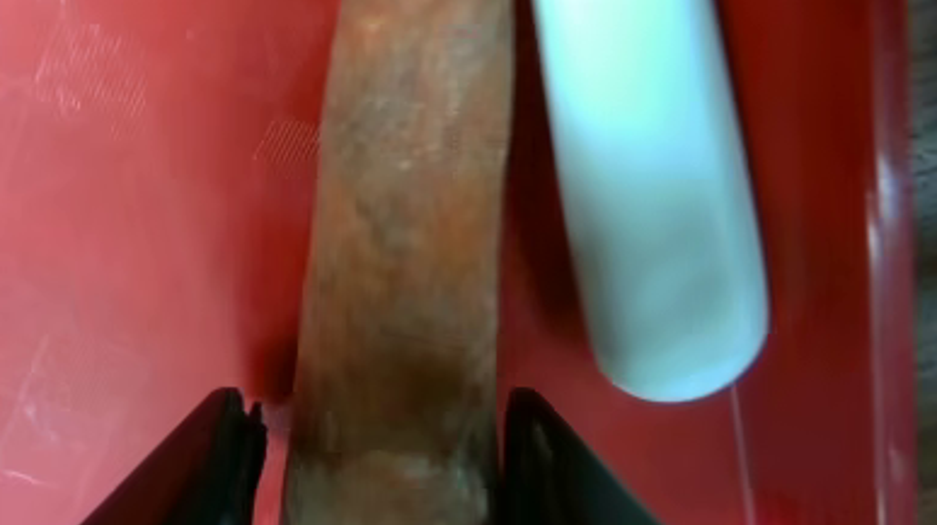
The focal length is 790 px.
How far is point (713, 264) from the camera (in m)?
0.087
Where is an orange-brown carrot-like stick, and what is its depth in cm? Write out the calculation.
Position in the image: (405, 127)
Edge pixels: (315, 214), (501, 221)
Size in pixels = sqrt((501 - 315)^2 + (221 - 214)^2) = 186 px
Actual size: about 1.9 cm
Depth = focal length * actual size / size in pixels = 790 * 1.9 / 186 = 8.1 cm
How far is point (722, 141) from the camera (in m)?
0.082
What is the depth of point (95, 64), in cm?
8.5
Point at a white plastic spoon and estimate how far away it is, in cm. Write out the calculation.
Position in the image: (623, 78)
Edge pixels: (544, 65), (723, 36)
Size in pixels = sqrt((723 - 544)^2 + (65 - 36)^2) = 181 px
Actual size: about 1.8 cm
Depth = focal length * actual size / size in pixels = 790 * 1.8 / 181 = 7.9 cm
